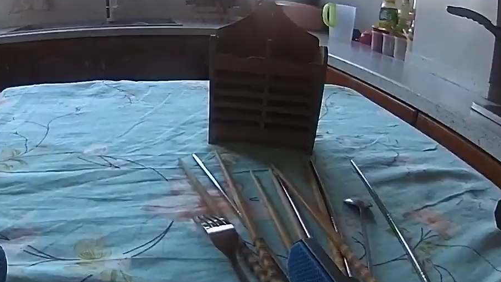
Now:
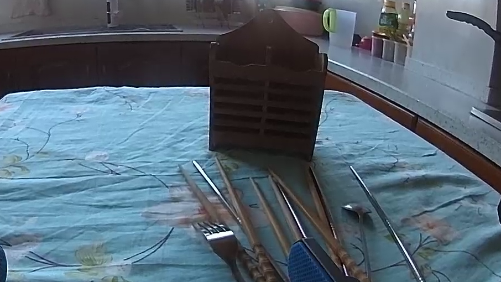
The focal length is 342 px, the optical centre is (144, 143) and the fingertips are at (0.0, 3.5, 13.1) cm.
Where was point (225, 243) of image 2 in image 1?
[226, 237]
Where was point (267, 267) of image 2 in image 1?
[268, 261]
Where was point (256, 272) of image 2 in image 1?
[257, 266]
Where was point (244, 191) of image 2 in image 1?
[244, 184]
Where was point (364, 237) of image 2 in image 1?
[366, 231]
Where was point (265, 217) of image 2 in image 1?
[266, 210]
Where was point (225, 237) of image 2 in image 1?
[226, 230]
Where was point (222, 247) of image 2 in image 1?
[222, 241]
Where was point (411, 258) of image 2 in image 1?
[413, 252]
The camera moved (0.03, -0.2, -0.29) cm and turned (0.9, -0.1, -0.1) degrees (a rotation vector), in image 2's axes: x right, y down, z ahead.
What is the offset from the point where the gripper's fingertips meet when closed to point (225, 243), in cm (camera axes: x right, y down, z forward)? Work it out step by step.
Match in image 1: (226, 237)
Lens distortion: small
With the camera's turn undone = (226, 237) rotated by (-0.9, 0.1, 0.1) degrees = (227, 243)
Shift in x = 227 - 225 = 2 px, too small to triangulate
Depth by eye ≈ 24.8 cm
Right of the camera ≈ 6.2 cm
Down from the camera ≈ 7.7 cm
Offset = (right, down, depth) - fingertips = (6.2, 7.7, 24.8) - (0.0, 3.5, 13.1) = (6.2, 4.2, 11.7) cm
Between the fingers? no
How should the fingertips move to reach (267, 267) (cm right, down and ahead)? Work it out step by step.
Match in image 1: (268, 261)
Lens distortion: too large to triangulate
Depth by eye ≈ 22.1 cm
Right of the camera ≈ 8.8 cm
Down from the camera ≈ 8.8 cm
Offset = (right, down, depth) - fingertips = (8.8, 8.8, 22.1) - (0.0, 3.5, 13.1) = (8.8, 5.3, 9.0) cm
Between the fingers? no
